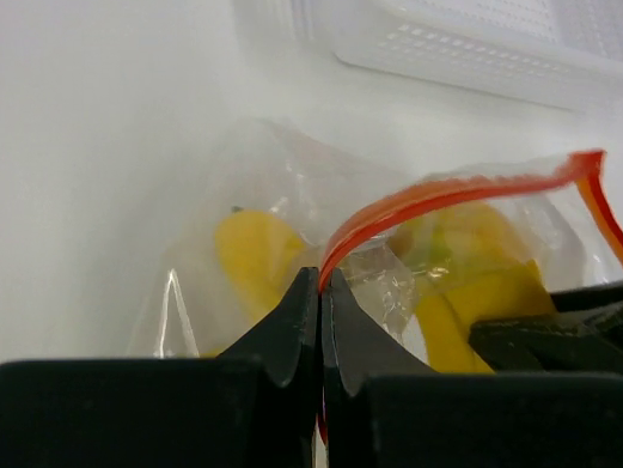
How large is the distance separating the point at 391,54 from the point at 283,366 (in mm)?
299

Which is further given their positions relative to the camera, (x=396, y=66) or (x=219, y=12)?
(x=396, y=66)

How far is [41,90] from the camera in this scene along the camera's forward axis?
268 mm

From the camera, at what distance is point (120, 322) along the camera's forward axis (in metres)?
0.252

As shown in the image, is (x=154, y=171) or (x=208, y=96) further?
(x=208, y=96)

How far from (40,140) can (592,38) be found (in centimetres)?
50.0

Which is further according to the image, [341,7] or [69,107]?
[341,7]

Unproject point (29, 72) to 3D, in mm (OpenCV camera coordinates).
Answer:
(-164, -94, 268)

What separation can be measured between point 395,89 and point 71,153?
0.241 m

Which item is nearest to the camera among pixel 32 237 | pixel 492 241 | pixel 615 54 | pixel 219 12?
pixel 492 241

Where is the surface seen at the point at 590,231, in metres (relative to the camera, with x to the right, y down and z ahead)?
(0.246, -0.002, 0.406)

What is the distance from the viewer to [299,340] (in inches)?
3.53

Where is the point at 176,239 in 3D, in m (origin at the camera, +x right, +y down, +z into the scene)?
(-0.079, 0.003, 0.275)

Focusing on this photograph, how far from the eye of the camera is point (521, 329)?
0.553ft

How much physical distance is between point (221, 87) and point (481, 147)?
0.221 meters

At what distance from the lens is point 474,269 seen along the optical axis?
196 millimetres

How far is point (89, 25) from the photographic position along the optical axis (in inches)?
11.40

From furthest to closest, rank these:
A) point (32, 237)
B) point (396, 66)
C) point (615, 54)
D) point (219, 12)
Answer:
point (615, 54) > point (396, 66) > point (219, 12) > point (32, 237)

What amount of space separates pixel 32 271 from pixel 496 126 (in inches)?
14.46

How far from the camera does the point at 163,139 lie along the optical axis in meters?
0.288

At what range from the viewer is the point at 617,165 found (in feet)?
1.512

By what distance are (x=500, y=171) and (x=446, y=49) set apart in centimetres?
12.6

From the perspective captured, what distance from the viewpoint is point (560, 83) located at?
0.370 m
